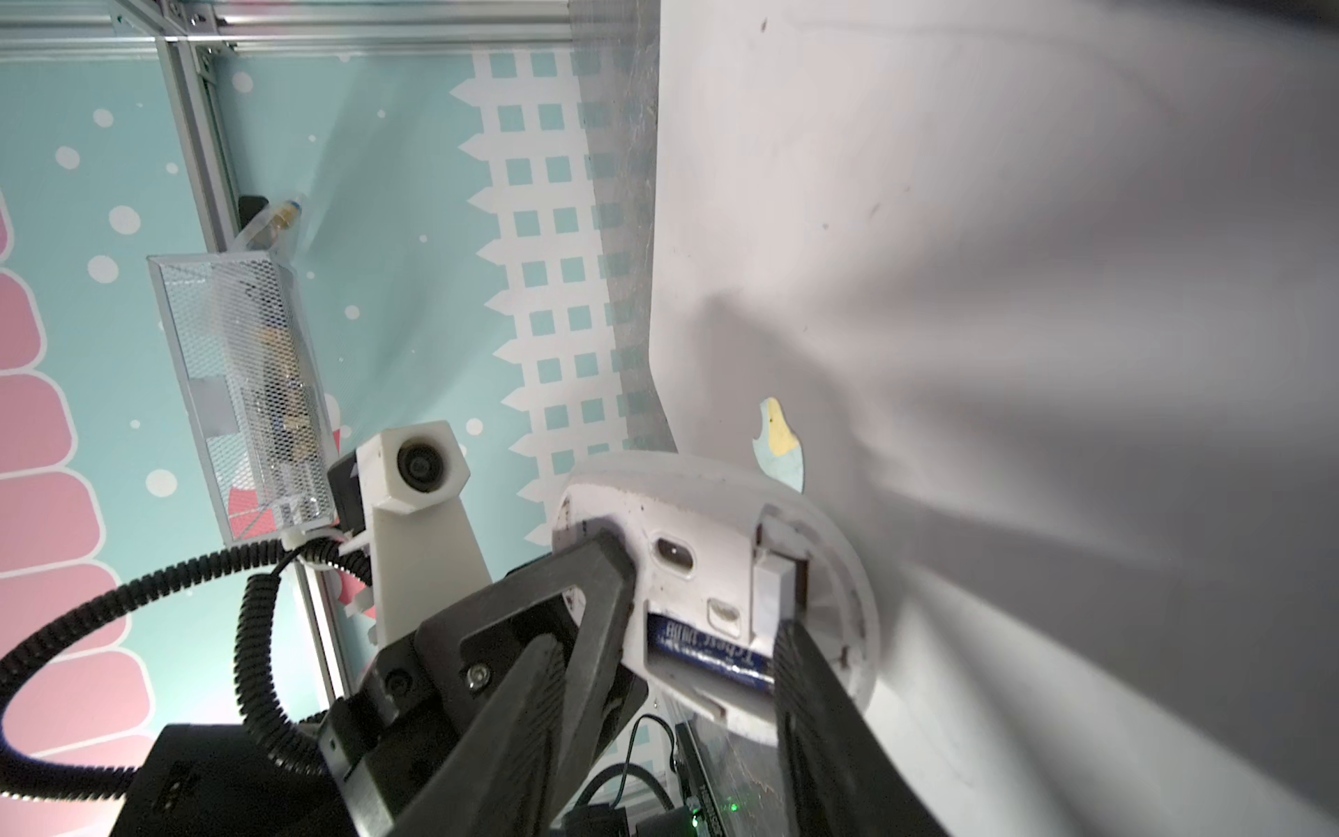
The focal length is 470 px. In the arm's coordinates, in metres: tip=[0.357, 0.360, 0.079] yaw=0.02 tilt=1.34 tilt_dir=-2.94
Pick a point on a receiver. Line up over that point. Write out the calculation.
Receiver: at (775, 591)
Where the gripper would land: (843, 627)
Error right in the image ≈ -0.008 m
Error up in the image ≈ 0.007 m
Image right, in the arm's axes = (cos(yaw), sin(yaw)) = (cos(0.02), sin(0.02)) = (1.000, 0.020)
Image up, in the arm's axes = (-sin(yaw), cos(yaw)) = (-0.020, 1.000)
Move = error right · image right + error up · image up = -0.008 · (1.000, 0.020) + 0.007 · (-0.020, 1.000) = (-0.008, 0.007) m
New position = tip + move = (0.357, 0.360) + (-0.008, 0.007) = (0.349, 0.367) m
Length of the move = √((-0.008)² + 0.007²) = 0.011 m
Lined up before moving (within 0.02 m)? 0.011 < 0.02, so yes
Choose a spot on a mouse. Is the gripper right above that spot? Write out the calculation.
Mouse: at (695, 521)
Where the gripper would land: (843, 627)
Error right in the image ≈ -0.027 m
Error up in the image ≈ 0.010 m
Image right, in the arm's axes = (cos(yaw), sin(yaw)) = (cos(0.02), sin(0.02)) = (1.000, 0.020)
Image up, in the arm's axes = (-sin(yaw), cos(yaw)) = (-0.020, 1.000)
Move = error right · image right + error up · image up = -0.027 · (1.000, 0.020) + 0.010 · (-0.020, 1.000) = (-0.027, 0.009) m
New position = tip + move = (0.357, 0.360) + (-0.027, 0.009) = (0.330, 0.369) m
Length of the move = √((-0.027)² + 0.009²) = 0.028 m
Lined up (within 0.02 m)? 0.028 ≥ 0.02, so no
